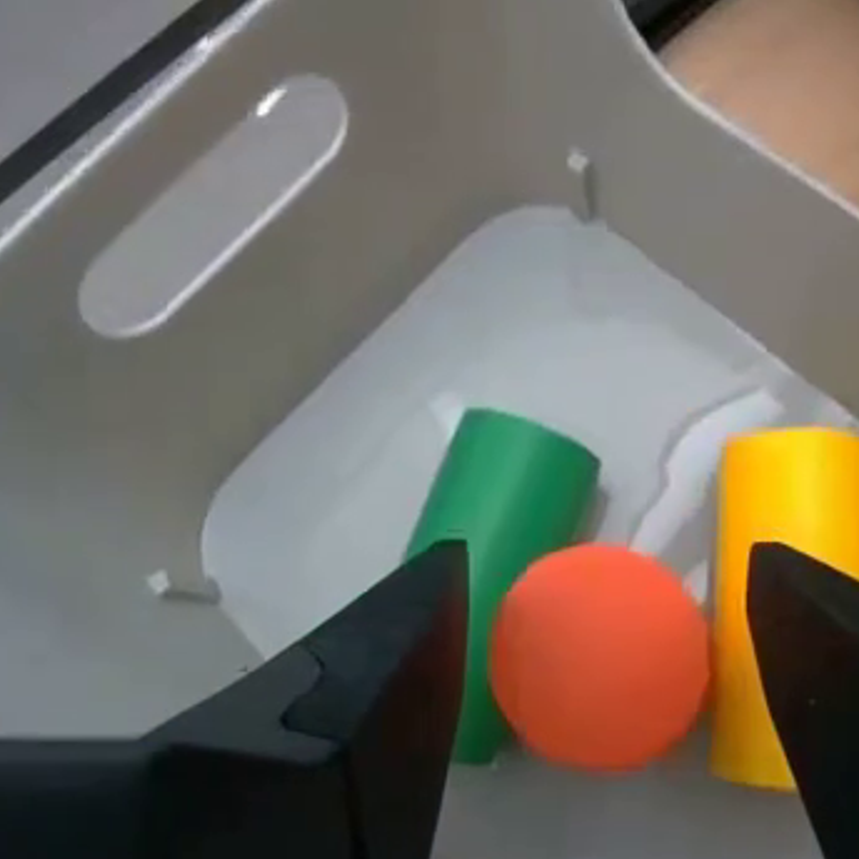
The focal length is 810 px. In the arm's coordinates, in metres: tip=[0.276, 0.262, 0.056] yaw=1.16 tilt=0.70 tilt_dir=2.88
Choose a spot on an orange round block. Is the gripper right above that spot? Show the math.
Orange round block: at (600, 652)
Where the gripper would land: (608, 591)
Error right in the picture ≈ 0.000 m
Error up in the picture ≈ -0.009 m
Picture right, in the arm's axes = (cos(yaw), sin(yaw)) = (cos(1.16), sin(1.16)) = (0.399, 0.917)
Picture up, in the arm's axes = (-sin(yaw), cos(yaw)) = (-0.917, 0.399)
Move = error right * picture right + error up * picture up = 0.000 * (0.399, 0.917) + (-0.009) * (-0.917, 0.399) = (0.008, -0.004) m
Target = tip + move = (0.276, 0.262) + (0.008, -0.004) = (0.284, 0.258) m
Length of the move = sqrt(0.008^2 + (-0.004)^2) = 0.009 m
Lined up (within 0.02 m)? 0.009 < 0.02, so yes
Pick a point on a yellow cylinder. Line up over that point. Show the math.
Yellow cylinder: at (805, 495)
Where the gripper would land: (608, 591)
Error right in the picture ≈ 0.033 m
Error up in the picture ≈ 0.020 m
Picture right, in the arm's axes = (cos(yaw), sin(yaw)) = (cos(1.16), sin(1.16)) = (0.399, 0.917)
Picture up, in the arm's axes = (-sin(yaw), cos(yaw)) = (-0.917, 0.399)
Move = error right * picture right + error up * picture up = 0.033 * (0.399, 0.917) + 0.020 * (-0.917, 0.399) = (-0.005, 0.038) m
Target = tip + move = (0.276, 0.262) + (-0.005, 0.038) = (0.271, 0.300) m
Length of the move = sqrt((-0.005)^2 + 0.038^2) = 0.038 m
Lined up to begin with (within 0.02 m)? 0.038 >= 0.02, so no
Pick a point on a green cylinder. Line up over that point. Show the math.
Green cylinder: at (508, 528)
Where the gripper would land: (608, 591)
Error right in the picture ≈ -0.018 m
Error up in the picture ≈ 0.016 m
Picture right, in the arm's axes = (cos(yaw), sin(yaw)) = (cos(1.16), sin(1.16)) = (0.399, 0.917)
Picture up, in the arm's axes = (-sin(yaw), cos(yaw)) = (-0.917, 0.399)
Move = error right * picture right + error up * picture up = -0.018 * (0.399, 0.917) + 0.016 * (-0.917, 0.399) = (-0.022, -0.010) m
Target = tip + move = (0.276, 0.262) + (-0.022, -0.010) = (0.254, 0.252) m
Length of the move = sqrt((-0.022)^2 + (-0.010)^2) = 0.024 m
Lined up to begin with (within 0.02 m)? 0.024 >= 0.02, so no
